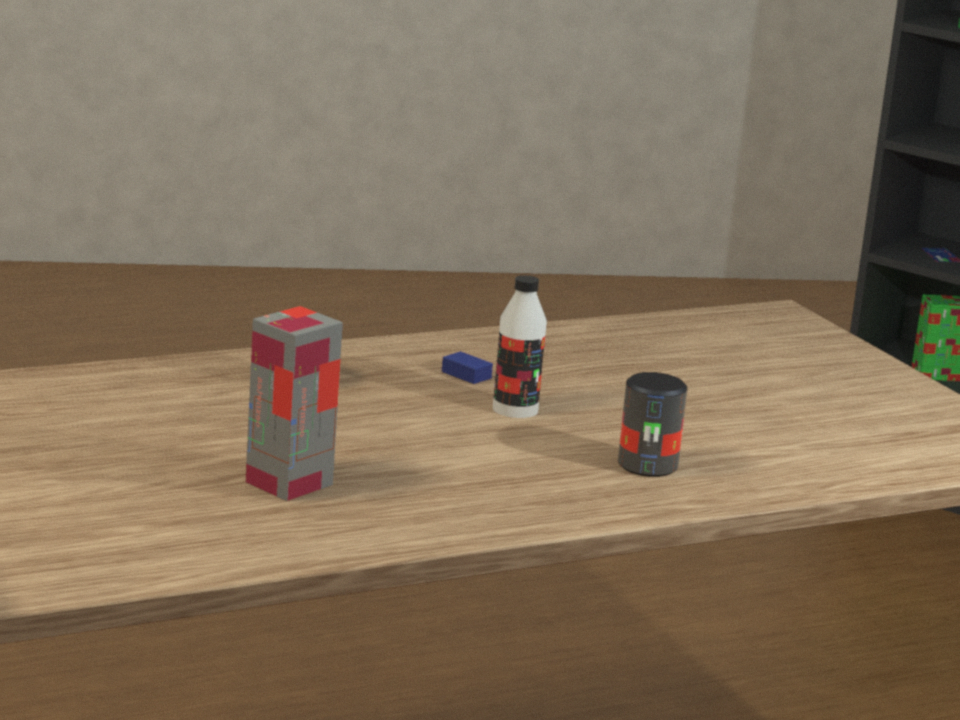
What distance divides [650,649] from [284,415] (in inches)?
59.44

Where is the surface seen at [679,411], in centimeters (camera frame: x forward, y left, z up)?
(263.2, -23.7, -6.1)

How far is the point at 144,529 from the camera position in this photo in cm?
240.0

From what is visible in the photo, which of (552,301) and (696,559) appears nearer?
(696,559)

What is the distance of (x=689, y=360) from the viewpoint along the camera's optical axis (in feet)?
10.02

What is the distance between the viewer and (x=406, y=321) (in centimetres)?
534.5

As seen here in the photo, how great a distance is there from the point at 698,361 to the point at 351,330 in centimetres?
228.2

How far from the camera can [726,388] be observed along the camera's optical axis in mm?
2962

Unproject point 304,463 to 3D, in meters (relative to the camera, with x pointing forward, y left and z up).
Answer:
(2.504, 0.199, -0.117)

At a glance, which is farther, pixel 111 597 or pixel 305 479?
pixel 305 479

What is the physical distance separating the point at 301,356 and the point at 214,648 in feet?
4.48

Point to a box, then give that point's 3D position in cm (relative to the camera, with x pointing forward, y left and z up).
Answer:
(293, 402), at (246.0, 20.7, -4.7)

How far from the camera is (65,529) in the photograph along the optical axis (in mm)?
2384

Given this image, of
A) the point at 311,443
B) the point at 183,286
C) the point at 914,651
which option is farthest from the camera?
the point at 183,286

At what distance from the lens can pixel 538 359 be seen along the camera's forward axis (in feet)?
9.13

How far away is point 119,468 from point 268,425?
0.19 m

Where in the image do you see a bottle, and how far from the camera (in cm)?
[520, 352], 276.9 cm

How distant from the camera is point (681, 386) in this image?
2.64 m

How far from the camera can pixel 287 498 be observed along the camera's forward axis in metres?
2.50
